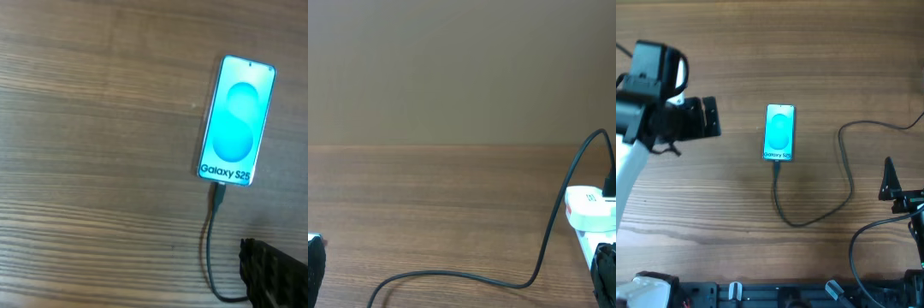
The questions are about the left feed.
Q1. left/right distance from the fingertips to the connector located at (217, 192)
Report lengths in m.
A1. That's 0.122 metres right.

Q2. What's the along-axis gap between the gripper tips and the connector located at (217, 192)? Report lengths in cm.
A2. 21.1 centimetres forward.

